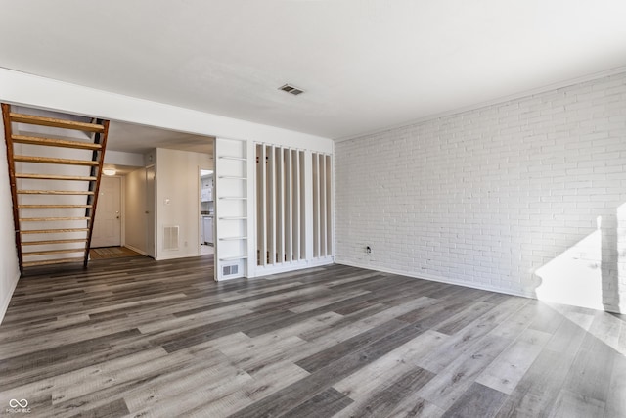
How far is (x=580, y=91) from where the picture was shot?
11.5 feet

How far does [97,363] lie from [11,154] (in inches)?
126

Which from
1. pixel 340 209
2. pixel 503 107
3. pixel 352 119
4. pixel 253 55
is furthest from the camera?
pixel 340 209

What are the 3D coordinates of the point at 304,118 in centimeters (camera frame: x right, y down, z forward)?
(-14, -148, 492)

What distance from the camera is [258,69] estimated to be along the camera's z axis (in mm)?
3160

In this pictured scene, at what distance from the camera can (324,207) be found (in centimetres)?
634

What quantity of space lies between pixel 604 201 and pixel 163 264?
7.16 m

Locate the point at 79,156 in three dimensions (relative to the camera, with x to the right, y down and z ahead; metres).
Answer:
(-4.93, -1.12, 6.32)

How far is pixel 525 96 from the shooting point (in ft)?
12.8

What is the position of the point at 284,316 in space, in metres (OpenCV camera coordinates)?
(-0.31, 1.14, 3.18)

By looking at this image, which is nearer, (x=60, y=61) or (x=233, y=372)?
(x=233, y=372)

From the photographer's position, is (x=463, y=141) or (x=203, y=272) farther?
(x=203, y=272)

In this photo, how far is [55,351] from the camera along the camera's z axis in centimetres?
238

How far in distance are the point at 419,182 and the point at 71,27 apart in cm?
465

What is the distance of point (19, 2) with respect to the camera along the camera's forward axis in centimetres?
211

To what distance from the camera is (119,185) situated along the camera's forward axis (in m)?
9.47

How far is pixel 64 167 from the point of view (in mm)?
6262

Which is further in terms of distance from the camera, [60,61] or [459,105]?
[459,105]

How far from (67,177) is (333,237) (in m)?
4.63

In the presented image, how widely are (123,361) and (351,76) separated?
11.1 ft

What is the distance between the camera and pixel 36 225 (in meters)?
6.00

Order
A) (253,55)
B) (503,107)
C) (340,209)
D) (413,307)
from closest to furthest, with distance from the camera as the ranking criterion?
(253,55)
(413,307)
(503,107)
(340,209)

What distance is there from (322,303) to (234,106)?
9.77 ft
